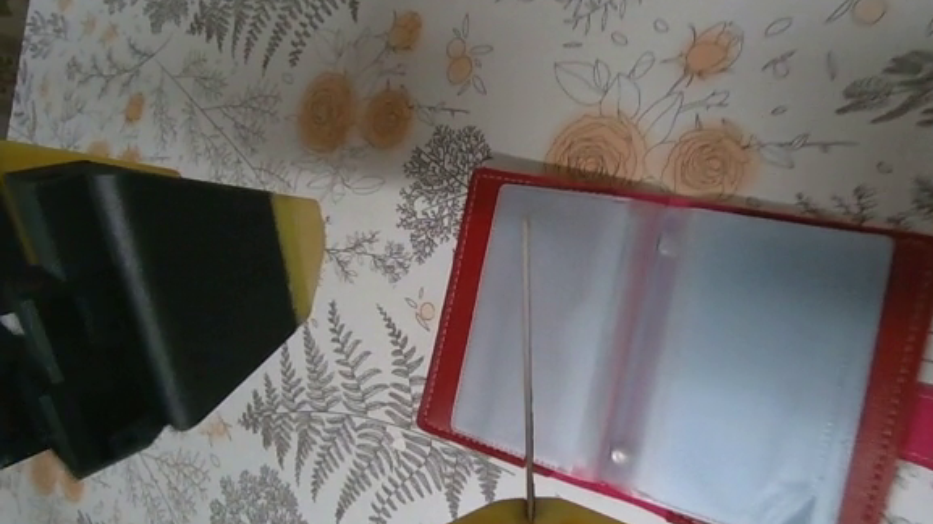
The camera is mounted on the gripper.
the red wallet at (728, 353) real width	10 centimeters.
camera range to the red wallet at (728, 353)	20 centimeters.
